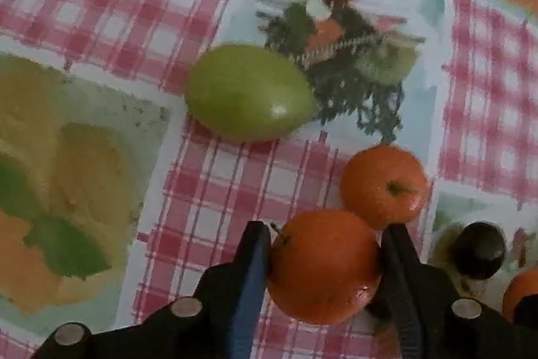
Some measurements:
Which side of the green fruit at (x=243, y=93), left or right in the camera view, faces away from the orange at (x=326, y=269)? Left.
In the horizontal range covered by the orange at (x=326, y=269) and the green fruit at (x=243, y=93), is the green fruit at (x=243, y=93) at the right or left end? Left.
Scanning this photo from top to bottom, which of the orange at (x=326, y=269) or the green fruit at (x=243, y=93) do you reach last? The orange.
